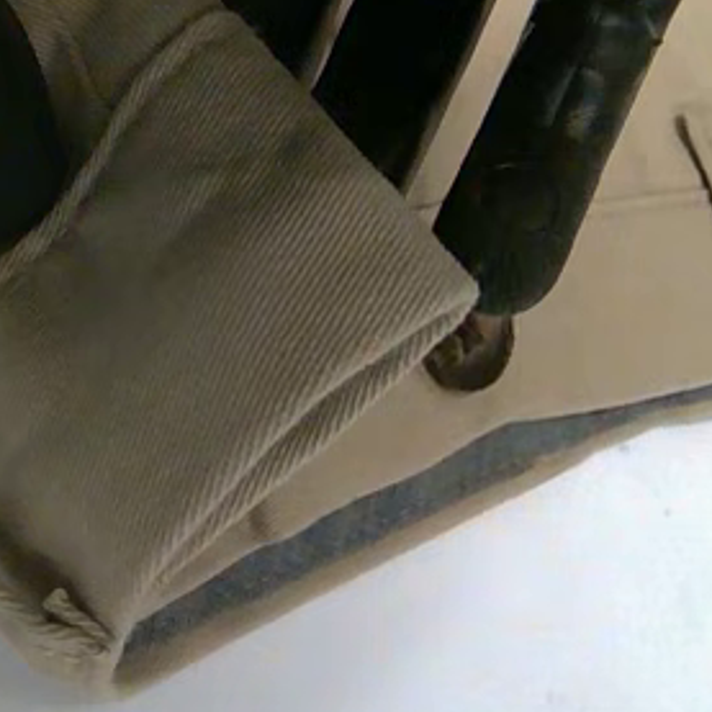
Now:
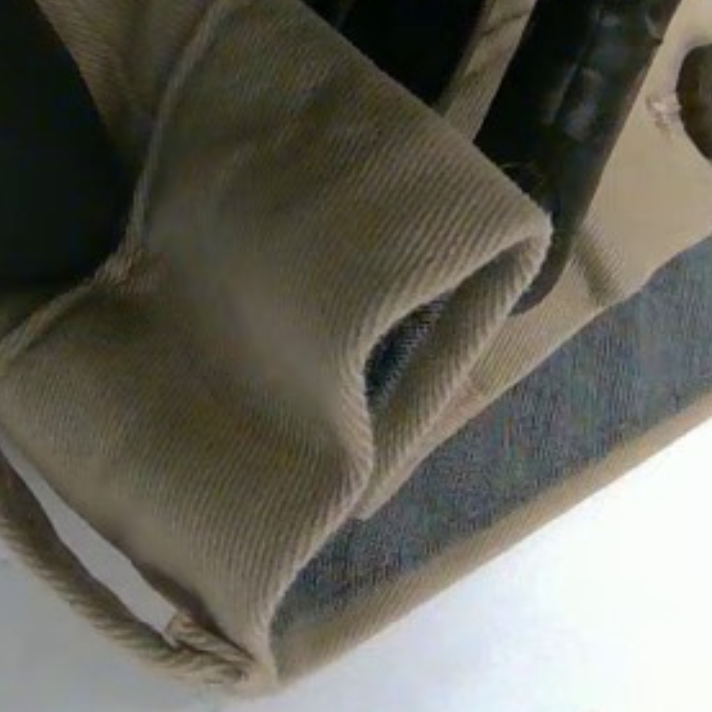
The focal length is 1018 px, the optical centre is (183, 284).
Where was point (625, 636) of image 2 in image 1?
[426, 670]
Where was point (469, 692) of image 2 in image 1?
out of view
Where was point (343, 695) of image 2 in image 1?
out of view
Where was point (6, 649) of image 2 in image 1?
out of view
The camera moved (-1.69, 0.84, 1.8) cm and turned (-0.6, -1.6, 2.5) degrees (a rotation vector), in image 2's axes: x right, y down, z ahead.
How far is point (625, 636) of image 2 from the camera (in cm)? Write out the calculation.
Match in image 1: (426, 670)
Lens distortion: small
Corrected for the turn = (426, 670) rotated by (0.6, 1.6, -2.5) degrees = (472, 649)
Disparity in x = 472 − 625 = -153 px
Pixels from centre = 472 − 183 = 289 px
Depth = (focal length × move right − pixels from centre × move ahead) / disparity = (1018 × (-1.69) − 289 × 1.8) / (-153) = (-1720.42 − 520.2) / (-153) = -2240.62 / (-153) = 14.6 cm
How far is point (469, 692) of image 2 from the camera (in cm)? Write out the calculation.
Match in image 1: out of view, so can't triangulate
Depth ≈ 13.1 cm
